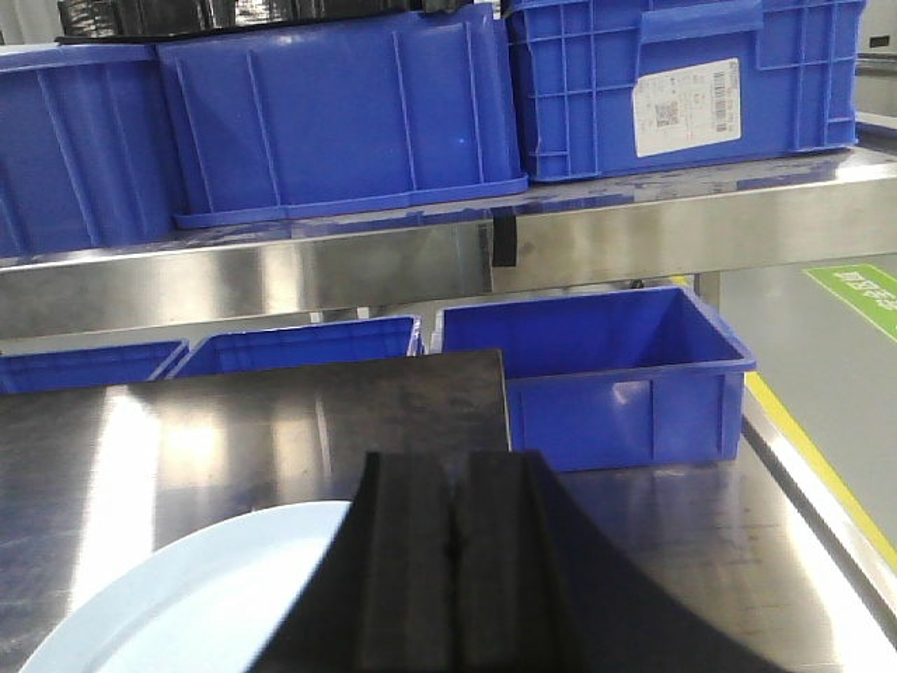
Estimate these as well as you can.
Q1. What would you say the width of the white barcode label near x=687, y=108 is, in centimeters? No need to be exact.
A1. 10cm

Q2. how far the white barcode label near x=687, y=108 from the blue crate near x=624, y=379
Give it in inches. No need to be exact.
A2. 20in

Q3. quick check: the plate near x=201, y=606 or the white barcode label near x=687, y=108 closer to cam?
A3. the plate

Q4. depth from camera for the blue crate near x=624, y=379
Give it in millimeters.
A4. 1079mm

